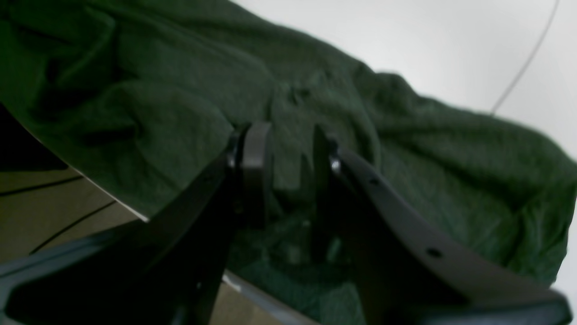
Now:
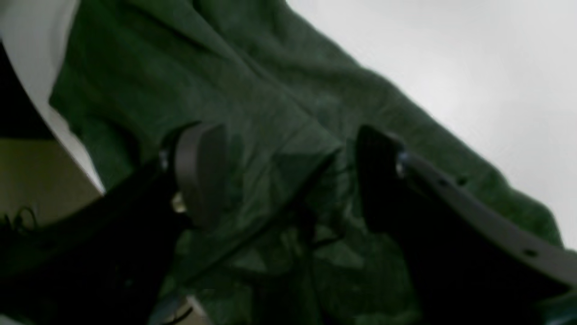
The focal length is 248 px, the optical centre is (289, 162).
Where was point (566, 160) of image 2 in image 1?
[407, 43]
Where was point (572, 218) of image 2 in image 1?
[418, 81]
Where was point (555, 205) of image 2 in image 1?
[406, 75]
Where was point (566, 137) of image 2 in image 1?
[404, 28]
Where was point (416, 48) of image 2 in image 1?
out of view
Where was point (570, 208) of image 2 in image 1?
[416, 74]
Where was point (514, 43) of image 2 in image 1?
out of view
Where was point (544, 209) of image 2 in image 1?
[398, 77]
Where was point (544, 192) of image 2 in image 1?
[398, 67]
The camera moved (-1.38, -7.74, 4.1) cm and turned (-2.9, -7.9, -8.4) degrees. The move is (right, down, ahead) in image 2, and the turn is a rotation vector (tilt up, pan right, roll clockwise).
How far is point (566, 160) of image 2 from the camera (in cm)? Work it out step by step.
Match in image 1: (407, 43)
Lens distortion: too large to triangulate
Depth ≈ 11.6 cm
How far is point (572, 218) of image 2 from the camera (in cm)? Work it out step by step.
Match in image 1: (418, 81)
Lens distortion: too large to triangulate
Depth ≈ 11.7 cm
